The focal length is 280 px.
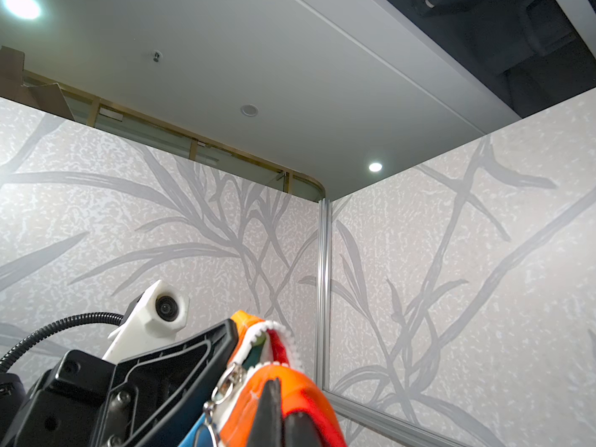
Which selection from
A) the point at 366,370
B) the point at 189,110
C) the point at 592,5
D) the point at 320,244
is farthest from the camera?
the point at 189,110

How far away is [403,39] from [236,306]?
66.18 inches

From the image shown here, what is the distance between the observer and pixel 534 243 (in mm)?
511

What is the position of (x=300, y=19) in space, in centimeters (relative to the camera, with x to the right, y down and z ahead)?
(0.9, -102.4, 156.0)

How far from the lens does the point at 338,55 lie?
1.76m

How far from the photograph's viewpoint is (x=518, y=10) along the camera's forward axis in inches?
81.16

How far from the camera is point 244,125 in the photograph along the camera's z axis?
237.8 centimetres

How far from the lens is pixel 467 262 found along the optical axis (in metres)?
0.59

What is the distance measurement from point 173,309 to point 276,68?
1.91 metres

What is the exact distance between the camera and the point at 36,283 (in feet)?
1.69

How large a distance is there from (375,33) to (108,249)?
1.70 m

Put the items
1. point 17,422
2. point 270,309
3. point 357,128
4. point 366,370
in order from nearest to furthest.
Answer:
point 17,422
point 366,370
point 270,309
point 357,128

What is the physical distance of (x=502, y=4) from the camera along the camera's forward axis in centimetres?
219.9

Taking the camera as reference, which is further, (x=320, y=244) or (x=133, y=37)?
(x=133, y=37)

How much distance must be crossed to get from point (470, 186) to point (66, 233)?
0.84 meters

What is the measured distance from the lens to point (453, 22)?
214.1 centimetres

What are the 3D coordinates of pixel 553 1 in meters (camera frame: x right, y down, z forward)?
(1.581, -1.291, 1.929)

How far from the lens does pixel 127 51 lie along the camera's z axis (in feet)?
5.71

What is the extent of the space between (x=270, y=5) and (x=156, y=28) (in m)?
0.67

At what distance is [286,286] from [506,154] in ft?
1.91

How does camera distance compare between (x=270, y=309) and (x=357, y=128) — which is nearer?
(x=270, y=309)

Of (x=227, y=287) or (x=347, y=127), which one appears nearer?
(x=227, y=287)

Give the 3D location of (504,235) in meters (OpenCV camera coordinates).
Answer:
(0.375, 0.022, 0.549)
